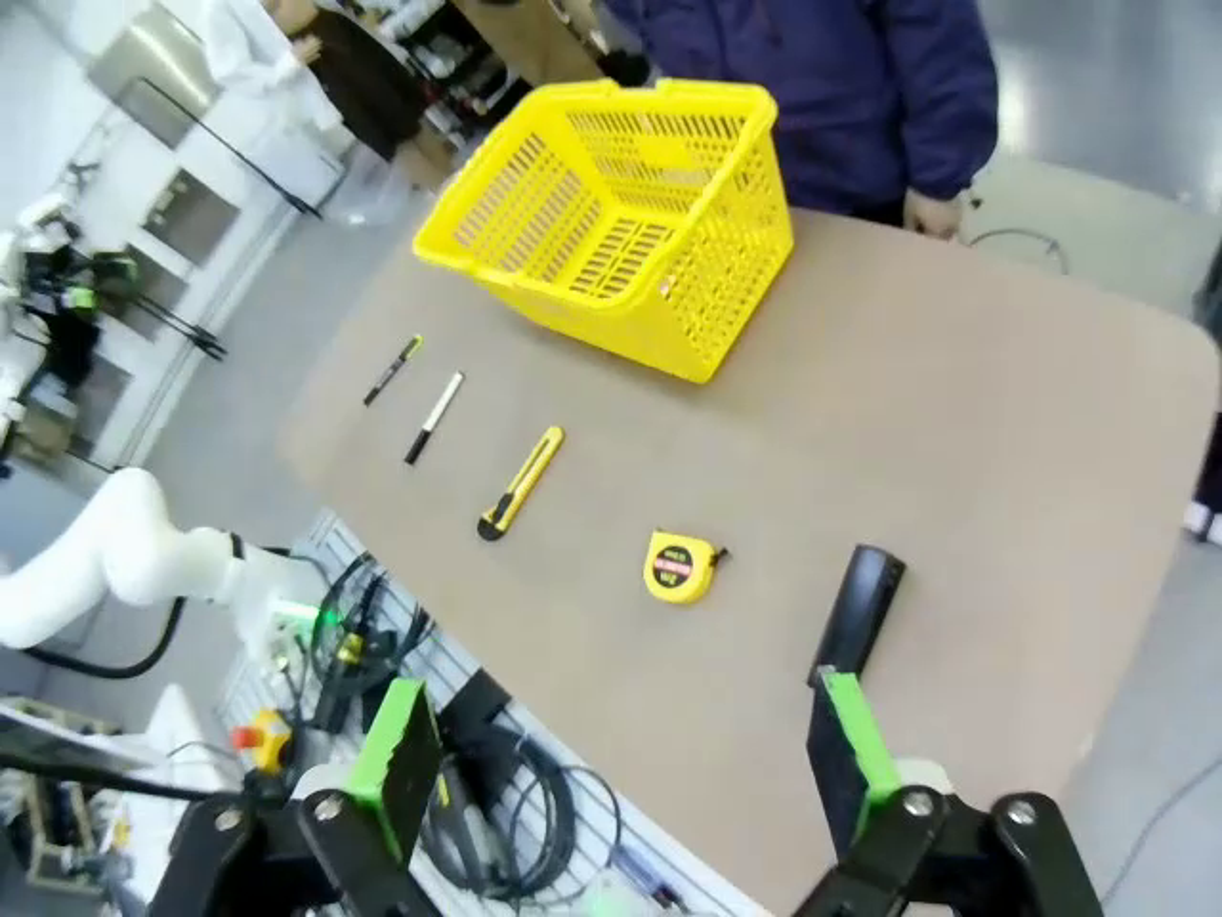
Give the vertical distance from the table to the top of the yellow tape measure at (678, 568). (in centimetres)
Approximately 2.4 cm

